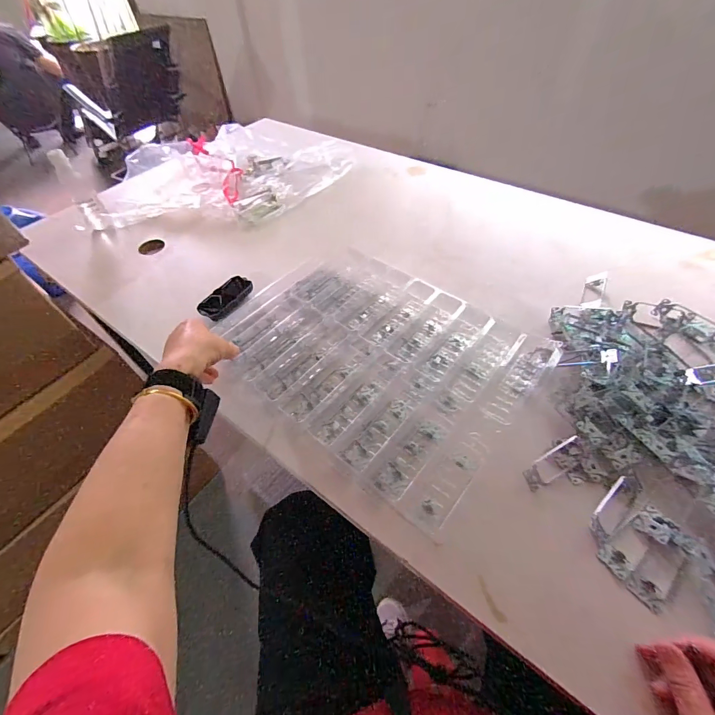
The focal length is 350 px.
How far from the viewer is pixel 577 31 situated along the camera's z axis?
1.259 m

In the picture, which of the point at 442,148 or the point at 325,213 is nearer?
the point at 325,213

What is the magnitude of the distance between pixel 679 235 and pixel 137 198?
1262 millimetres

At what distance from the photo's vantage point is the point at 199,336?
437mm

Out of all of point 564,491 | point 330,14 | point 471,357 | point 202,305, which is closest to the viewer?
point 564,491

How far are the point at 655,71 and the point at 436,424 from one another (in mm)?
1534

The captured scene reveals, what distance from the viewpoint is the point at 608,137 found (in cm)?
137.7

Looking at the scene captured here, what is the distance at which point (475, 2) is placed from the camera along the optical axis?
1.433 m

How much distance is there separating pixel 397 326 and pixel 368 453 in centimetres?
23.0

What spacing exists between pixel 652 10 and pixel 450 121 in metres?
0.827

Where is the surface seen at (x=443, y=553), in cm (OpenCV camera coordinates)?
(10.0, 22.7, 40.5)

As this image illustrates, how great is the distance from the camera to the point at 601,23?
1.193 metres

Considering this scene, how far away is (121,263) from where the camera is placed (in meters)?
0.782

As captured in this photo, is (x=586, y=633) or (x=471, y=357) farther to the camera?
(x=471, y=357)

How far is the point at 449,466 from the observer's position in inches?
17.23

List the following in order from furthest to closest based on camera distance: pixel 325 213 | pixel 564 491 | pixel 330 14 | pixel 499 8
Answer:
pixel 330 14, pixel 499 8, pixel 325 213, pixel 564 491

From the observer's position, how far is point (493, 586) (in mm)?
388

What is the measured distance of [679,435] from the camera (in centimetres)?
44.4

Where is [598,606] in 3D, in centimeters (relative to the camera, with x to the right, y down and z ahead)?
(26.0, 26.9, 37.7)

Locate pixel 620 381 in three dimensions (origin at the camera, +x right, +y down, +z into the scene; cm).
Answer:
(38.0, 3.4, 50.5)

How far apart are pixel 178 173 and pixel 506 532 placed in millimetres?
1103

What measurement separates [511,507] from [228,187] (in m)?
0.945
